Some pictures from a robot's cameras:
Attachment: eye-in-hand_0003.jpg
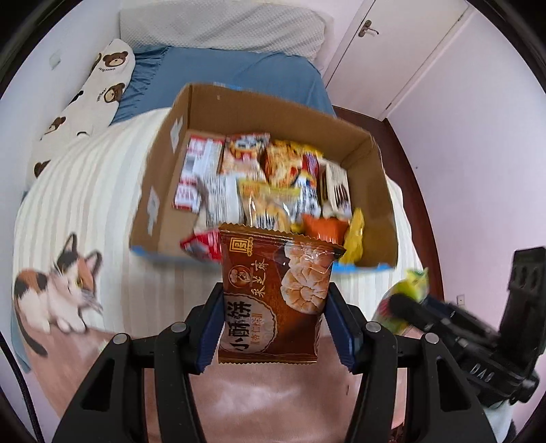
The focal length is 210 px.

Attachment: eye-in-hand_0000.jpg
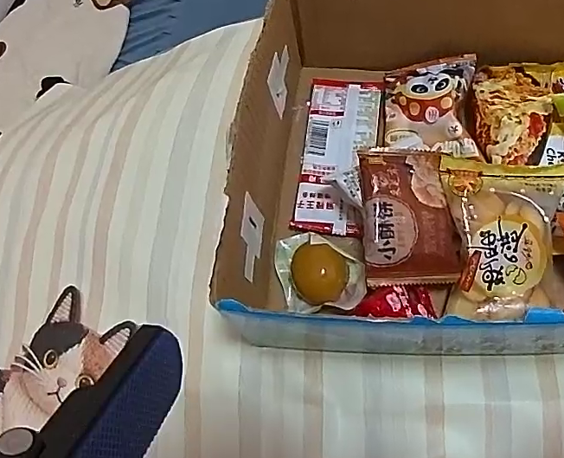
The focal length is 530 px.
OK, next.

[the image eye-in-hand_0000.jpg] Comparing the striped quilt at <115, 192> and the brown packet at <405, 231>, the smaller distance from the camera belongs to the brown packet.
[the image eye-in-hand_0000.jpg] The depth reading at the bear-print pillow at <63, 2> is 1108 millimetres.
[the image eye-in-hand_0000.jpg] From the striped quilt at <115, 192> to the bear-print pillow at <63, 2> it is 921 millimetres.
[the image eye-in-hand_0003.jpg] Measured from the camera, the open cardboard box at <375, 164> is 326 millimetres away.
